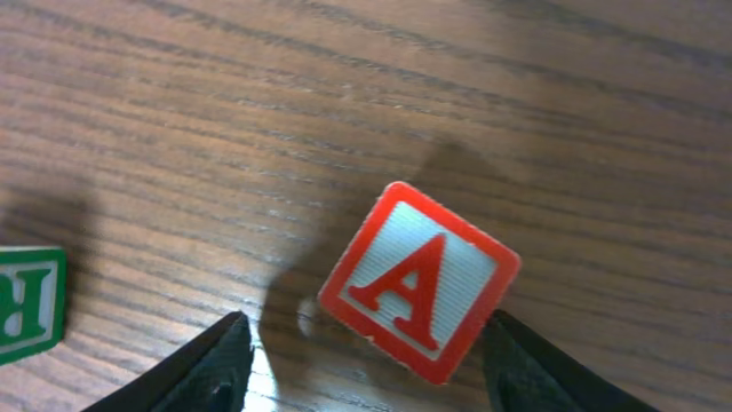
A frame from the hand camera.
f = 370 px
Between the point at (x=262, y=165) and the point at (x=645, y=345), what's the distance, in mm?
I'd say 114 millimetres.
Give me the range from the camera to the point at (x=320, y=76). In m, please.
That's 0.109 metres.
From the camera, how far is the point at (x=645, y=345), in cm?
9.5 centimetres or so.
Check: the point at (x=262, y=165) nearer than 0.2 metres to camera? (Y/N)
Y
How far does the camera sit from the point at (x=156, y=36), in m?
The depth is 0.116 metres.
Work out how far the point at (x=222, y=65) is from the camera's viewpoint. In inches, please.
Estimated at 4.4 inches.
